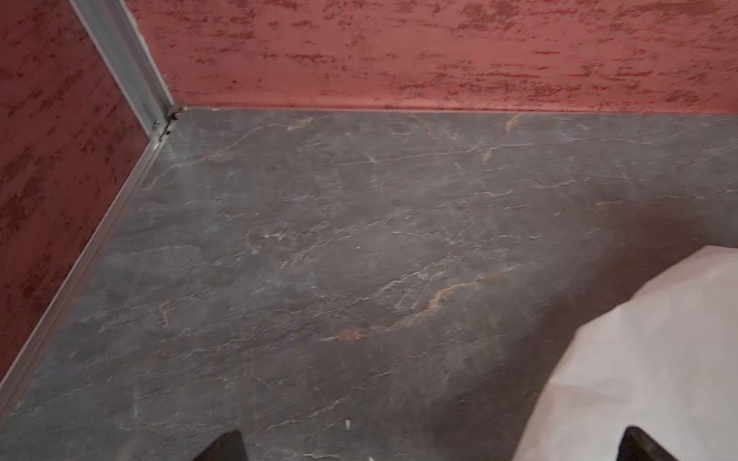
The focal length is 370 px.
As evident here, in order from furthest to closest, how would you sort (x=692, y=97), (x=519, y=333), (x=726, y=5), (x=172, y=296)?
1. (x=692, y=97)
2. (x=726, y=5)
3. (x=172, y=296)
4. (x=519, y=333)

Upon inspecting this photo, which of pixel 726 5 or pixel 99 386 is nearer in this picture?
pixel 99 386

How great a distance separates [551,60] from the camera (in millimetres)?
467

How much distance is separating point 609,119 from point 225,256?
497 mm

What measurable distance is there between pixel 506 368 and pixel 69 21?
540 mm

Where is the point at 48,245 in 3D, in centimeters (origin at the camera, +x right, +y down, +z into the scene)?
(-30.3, 1.4, 42.1)

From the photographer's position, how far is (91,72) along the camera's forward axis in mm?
475

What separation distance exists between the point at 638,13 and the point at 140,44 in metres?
0.60

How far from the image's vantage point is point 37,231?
0.41 m

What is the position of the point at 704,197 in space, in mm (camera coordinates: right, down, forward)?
(387, -36, 376)

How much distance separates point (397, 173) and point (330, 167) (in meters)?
0.08

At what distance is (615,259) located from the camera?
13.30 inches

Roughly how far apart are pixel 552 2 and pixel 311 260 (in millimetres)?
390

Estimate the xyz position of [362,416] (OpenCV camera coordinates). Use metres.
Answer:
(-0.003, 0.127, 0.277)

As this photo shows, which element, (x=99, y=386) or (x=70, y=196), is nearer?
(x=99, y=386)

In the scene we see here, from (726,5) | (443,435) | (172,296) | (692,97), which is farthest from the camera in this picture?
(692,97)

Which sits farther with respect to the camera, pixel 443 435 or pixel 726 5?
pixel 726 5

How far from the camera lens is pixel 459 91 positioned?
0.51 metres

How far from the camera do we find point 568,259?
13.50 inches

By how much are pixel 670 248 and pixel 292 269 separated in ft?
1.24

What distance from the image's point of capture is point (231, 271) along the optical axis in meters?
0.37

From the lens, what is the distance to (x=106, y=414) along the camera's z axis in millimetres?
300

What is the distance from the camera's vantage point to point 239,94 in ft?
1.80
